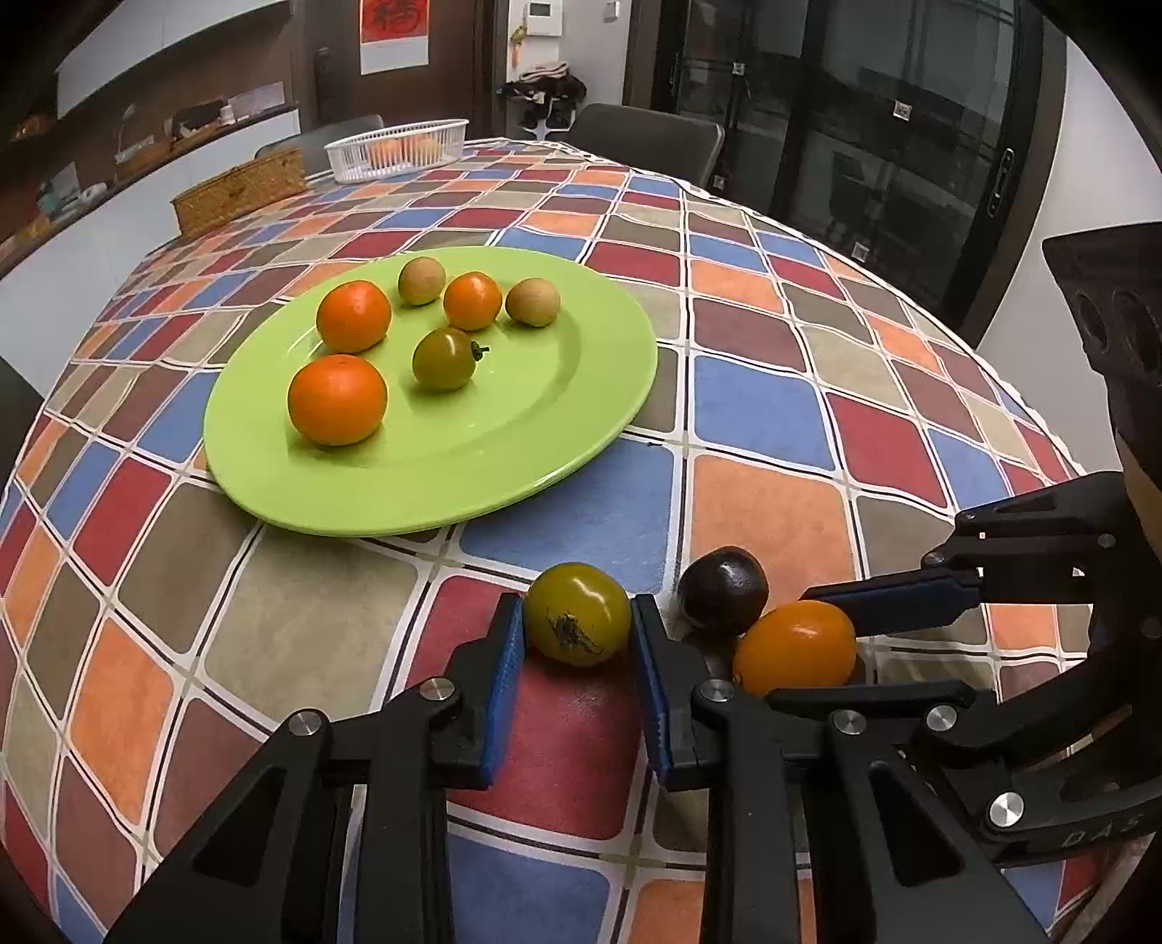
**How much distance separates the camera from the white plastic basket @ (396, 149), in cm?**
50.0cm.

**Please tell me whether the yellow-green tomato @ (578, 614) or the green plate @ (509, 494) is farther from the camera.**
The green plate.

